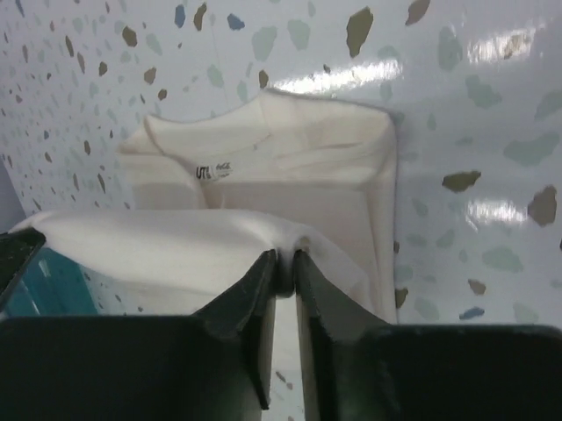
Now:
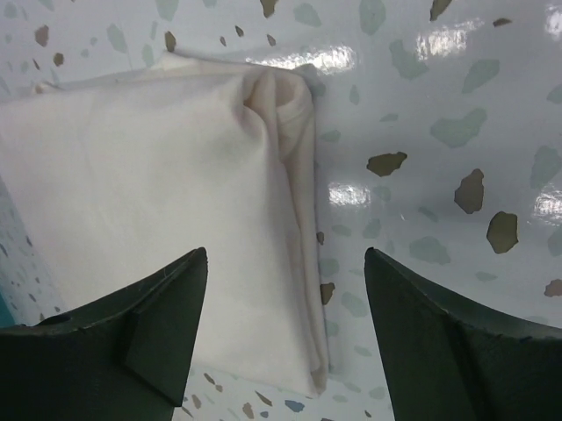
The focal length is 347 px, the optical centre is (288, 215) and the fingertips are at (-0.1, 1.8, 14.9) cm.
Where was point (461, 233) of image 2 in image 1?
[534, 244]
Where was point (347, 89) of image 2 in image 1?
[425, 116]
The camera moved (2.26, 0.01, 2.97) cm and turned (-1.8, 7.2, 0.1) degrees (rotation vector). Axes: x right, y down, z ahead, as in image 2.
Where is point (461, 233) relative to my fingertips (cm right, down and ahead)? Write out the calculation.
In image 1: (534, 244)
Lens distortion: small, but there's too little parallax to triangulate reliably
Estimated depth ≈ 16.4 cm
Right of the camera = (x - centre x) * depth / focal length = (461 - 288) * 16.4 / 347 = 8.2 cm
Down from the camera = (y - centre y) * depth / focal length = (233 - 215) * 16.4 / 347 = 0.9 cm
Offset = (right, down, depth) - fingertips = (8.2, 0.9, 16.4) - (-0.1, 1.8, 14.9) = (8.3, -0.9, 1.5) cm
Is that point where the fingertips would close? no
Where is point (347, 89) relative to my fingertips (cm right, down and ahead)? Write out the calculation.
In image 1: (425, 116)
Lens distortion: small
Without the rotation = (425, 116) rotated by (1.8, -7.2, -0.1) degrees = (378, 108)
Shift in x = 378 - 347 = 31 px
Pixels from centre = 378 - 288 = 90 px
Depth = (focal length * move right - pixels from centre * move ahead) / shift = (347 * 2.26 - 90 * 2.97) / 31 = (784.22 - 267.3) / 31 = 516.92 / 31 = 16.7 cm
Right of the camera = (x - centre x) * depth / focal length = (347 - 288) * 16.7 / 347 = 2.8 cm
Down from the camera = (y - centre y) * depth / focal length = (89 - 215) * 16.7 / 347 = -6.1 cm
Offset = (right, down, depth) - fingertips = (2.8, -6.1, 16.7) - (-0.1, 1.8, 14.9) = (2.9, -7.9, 1.8) cm
Is that point where the fingertips would close? no
